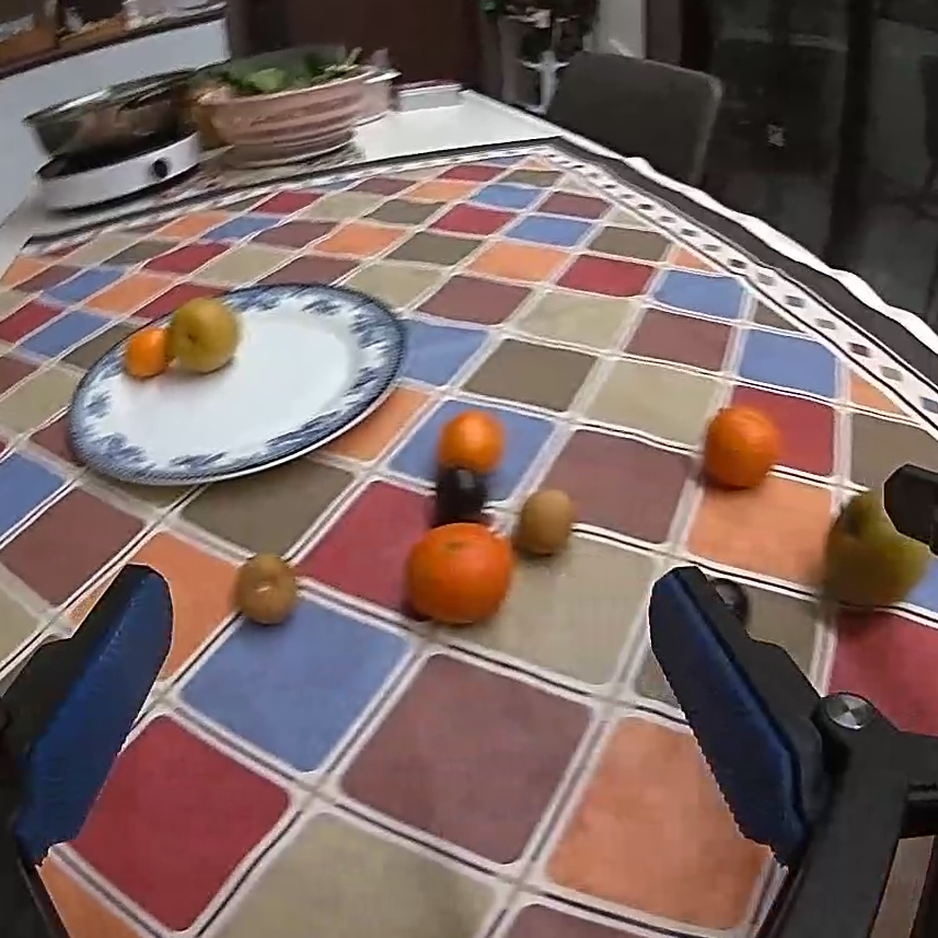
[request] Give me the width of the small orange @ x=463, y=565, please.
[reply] 1.6in wide.
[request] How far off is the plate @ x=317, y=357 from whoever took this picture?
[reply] 16.9in.
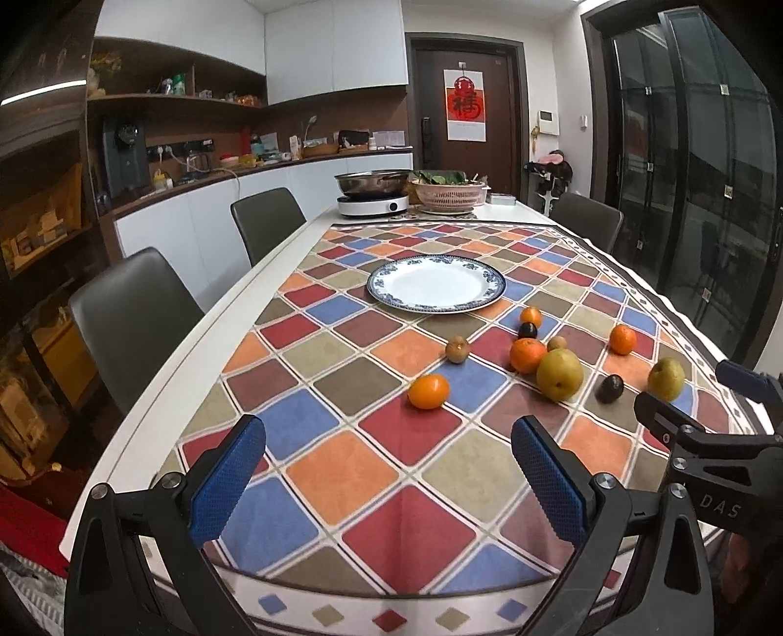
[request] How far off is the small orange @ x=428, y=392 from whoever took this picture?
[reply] 10.1in.
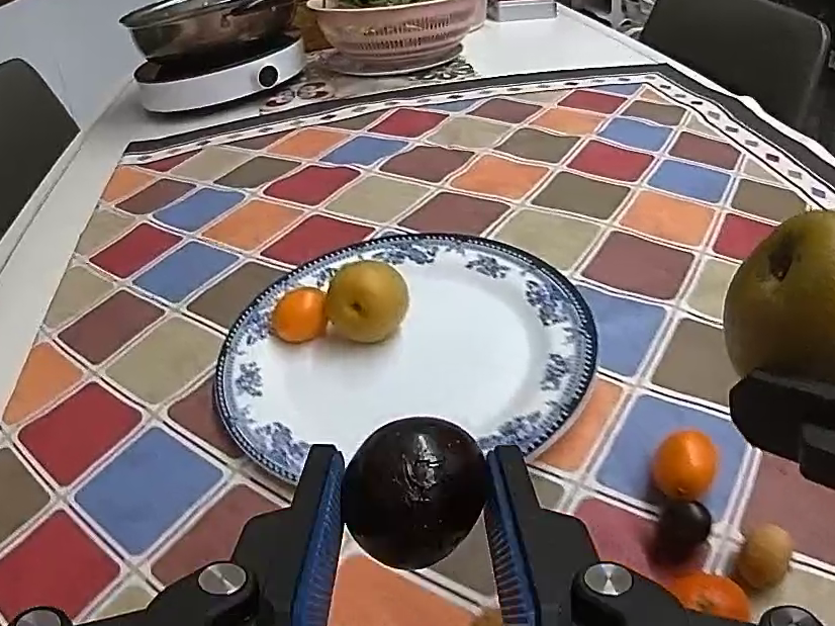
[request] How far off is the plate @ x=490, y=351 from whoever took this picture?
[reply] 14.0in.
